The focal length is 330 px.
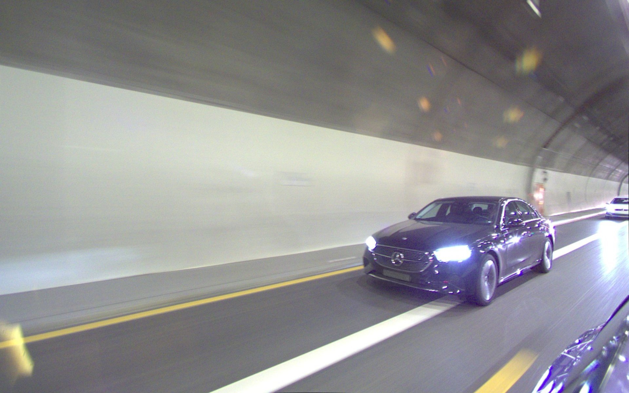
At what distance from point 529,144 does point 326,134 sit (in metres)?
14.5

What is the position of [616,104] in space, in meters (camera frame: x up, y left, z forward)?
(5.03, -18.18, 19.30)

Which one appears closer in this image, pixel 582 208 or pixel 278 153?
pixel 278 153

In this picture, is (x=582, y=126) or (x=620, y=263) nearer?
(x=620, y=263)

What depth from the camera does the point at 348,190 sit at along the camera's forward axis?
9060 mm

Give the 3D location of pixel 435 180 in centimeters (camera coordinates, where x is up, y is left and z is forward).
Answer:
(44, -468, 1218)

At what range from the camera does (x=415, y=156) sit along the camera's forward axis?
1110 cm

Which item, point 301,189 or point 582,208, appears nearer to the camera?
point 301,189

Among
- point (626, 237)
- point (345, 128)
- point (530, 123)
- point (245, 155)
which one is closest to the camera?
point (245, 155)

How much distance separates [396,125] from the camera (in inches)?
392

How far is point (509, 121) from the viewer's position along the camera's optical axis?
1420 cm

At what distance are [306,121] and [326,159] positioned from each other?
45.4 inches

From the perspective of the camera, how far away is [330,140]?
844 centimetres

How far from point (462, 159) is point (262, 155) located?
31.1 ft

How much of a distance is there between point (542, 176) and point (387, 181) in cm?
1612

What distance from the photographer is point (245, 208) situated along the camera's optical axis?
687 centimetres

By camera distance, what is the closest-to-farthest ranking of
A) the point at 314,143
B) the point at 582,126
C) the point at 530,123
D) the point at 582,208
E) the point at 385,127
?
the point at 314,143, the point at 385,127, the point at 530,123, the point at 582,126, the point at 582,208

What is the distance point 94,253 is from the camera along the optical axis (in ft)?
16.4

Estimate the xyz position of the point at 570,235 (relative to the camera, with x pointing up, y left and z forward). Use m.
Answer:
(-1.53, -9.76, 12.20)

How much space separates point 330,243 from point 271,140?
286 centimetres

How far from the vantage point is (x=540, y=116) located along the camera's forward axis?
1564 cm

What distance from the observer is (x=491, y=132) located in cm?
1403

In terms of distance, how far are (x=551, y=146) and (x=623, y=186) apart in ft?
128
